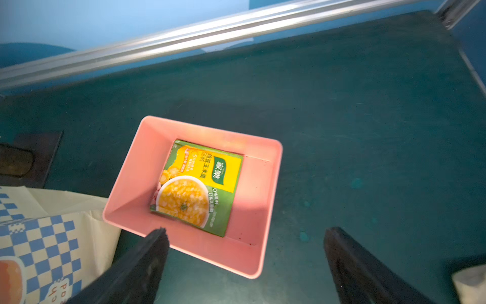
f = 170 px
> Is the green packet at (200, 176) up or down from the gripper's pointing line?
down
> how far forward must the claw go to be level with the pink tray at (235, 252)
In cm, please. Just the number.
9.0
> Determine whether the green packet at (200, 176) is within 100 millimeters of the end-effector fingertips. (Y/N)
N
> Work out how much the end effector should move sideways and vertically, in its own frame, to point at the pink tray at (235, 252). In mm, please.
15 to the left, 142 down
